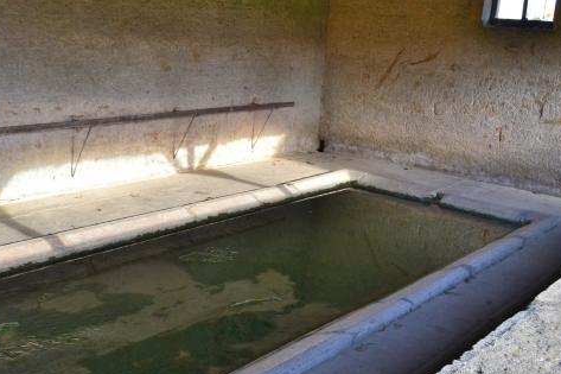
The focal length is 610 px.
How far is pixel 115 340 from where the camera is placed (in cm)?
352

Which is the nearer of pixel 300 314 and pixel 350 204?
pixel 300 314

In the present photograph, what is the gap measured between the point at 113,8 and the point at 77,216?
7.21 ft

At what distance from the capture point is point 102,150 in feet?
20.7

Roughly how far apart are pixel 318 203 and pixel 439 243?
1.54 m

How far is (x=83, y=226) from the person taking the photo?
4913 mm

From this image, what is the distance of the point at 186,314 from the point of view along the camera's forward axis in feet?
12.8

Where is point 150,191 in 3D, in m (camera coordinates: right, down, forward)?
(-1.33, 0.05, 6.19)

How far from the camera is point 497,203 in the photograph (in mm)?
6517

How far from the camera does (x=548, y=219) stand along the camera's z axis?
595cm

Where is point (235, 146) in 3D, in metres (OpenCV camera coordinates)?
(-0.58, -0.51, 7.80)

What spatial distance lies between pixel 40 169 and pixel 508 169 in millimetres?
5268

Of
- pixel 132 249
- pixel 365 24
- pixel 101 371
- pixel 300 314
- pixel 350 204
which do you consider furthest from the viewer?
pixel 365 24

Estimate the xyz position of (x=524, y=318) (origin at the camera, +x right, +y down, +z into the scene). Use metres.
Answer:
(0.95, 0.51, 2.40)

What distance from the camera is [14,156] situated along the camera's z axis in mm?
5591

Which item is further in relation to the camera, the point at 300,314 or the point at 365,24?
the point at 365,24

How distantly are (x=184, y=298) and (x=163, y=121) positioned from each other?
315cm

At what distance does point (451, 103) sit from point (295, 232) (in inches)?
125

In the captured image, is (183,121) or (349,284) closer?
(349,284)

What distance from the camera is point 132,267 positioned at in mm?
4552

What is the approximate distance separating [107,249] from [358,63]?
4847 mm

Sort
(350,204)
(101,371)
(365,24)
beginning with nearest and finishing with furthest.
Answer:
(101,371), (350,204), (365,24)

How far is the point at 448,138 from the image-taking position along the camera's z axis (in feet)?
25.6
